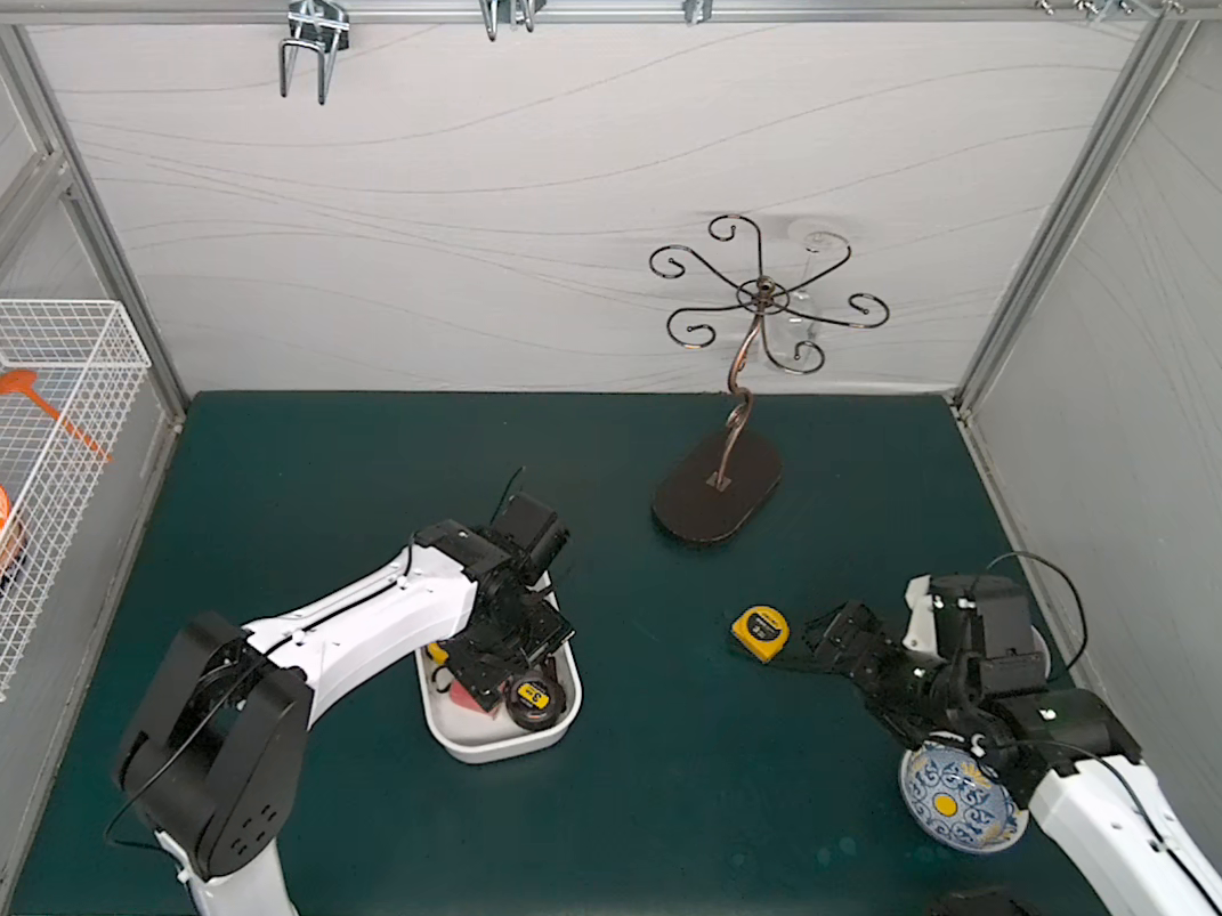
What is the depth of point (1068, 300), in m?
1.051
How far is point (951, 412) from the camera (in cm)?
124.0
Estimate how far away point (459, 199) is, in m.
1.014
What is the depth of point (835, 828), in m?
0.839
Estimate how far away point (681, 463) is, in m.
1.128
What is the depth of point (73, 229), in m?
0.998
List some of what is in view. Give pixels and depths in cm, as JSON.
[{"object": "large yellow tape measure", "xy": [760, 629], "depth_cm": 96.9}, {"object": "black metal jewelry stand", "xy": [718, 492], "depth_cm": 111.0}, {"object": "aluminium top rail", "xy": [296, 6], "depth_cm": 79.7}, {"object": "orange spatula", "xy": [10, 380], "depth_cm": 79.8}, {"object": "metal double hook", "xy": [317, 19], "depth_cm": 79.6}]
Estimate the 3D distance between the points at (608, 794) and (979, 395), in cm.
82.9
